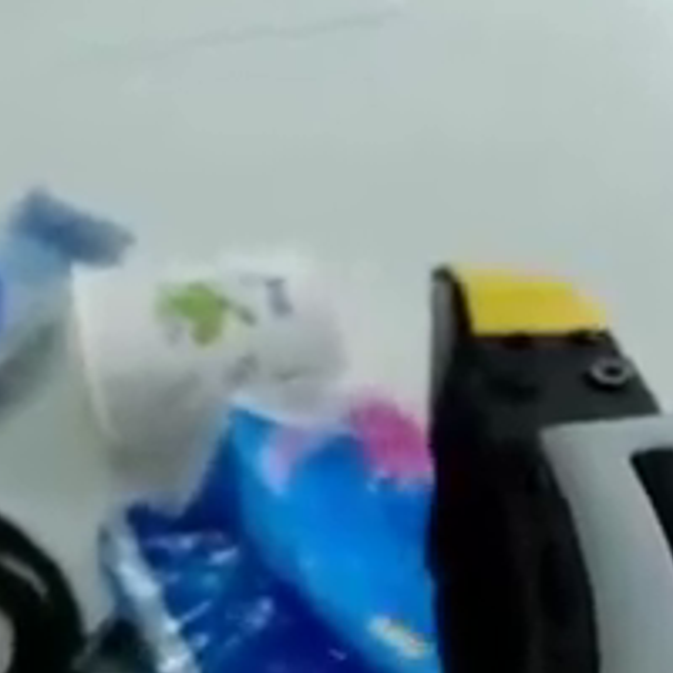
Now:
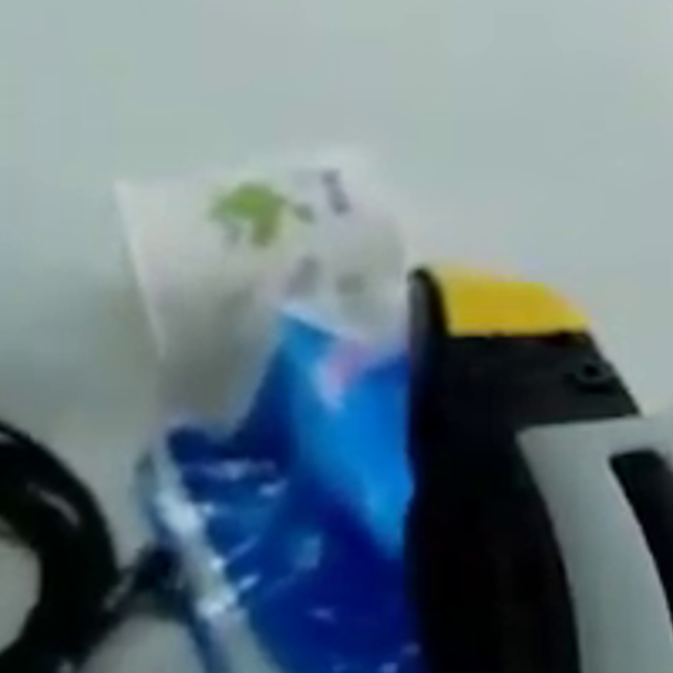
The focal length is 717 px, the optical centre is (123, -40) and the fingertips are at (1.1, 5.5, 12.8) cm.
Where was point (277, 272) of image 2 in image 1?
[220, 368]
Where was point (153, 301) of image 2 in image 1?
[104, 394]
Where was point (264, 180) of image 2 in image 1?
[211, 281]
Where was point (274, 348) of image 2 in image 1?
[220, 434]
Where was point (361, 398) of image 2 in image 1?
[303, 478]
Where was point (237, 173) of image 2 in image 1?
[191, 270]
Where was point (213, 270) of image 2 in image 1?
[160, 366]
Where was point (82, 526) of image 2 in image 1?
[49, 596]
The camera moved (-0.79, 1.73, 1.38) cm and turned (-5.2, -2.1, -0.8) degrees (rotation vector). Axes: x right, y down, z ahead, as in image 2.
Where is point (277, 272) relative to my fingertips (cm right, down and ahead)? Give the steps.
Match in image 1: (220, 368)
Lens distortion: significant, but it mostly cancels in the depth
With the camera's turn undone = (220, 368) rotated by (5.2, 2.1, 0.8) degrees = (237, 289)
Shift in x = 237 - 277 = -40 px
Pixels from centre = 237 - 123 = 114 px
Depth = (focal length * move right - pixels from centre * move ahead) / shift = (717 * (-0.79) - 114 * 1.38) / (-40) = (-566.43 - 157.32) / (-40) = -723.75 / (-40) = 18.1 cm
Right of the camera ≈ 4.2 cm
Down from the camera ≈ 8.6 cm
Offset = (right, down, depth) - fingertips = (4.2, 8.6, 18.1) - (1.1, 5.5, 12.8) = (3.1, 3.1, 5.3) cm
If I closed now, would that point be between the fingertips? no
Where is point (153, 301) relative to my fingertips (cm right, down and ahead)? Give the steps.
Match in image 1: (104, 394)
Lens distortion: too large to triangulate
Depth by eye ≈ 18.0 cm
Right of the camera ≈ 0.8 cm
Down from the camera ≈ 9.3 cm
Offset = (right, down, depth) - fingertips = (0.8, 9.3, 18.0) - (1.1, 5.5, 12.8) = (-0.3, 3.8, 5.2) cm
If I closed now, would that point be between the fingertips? no
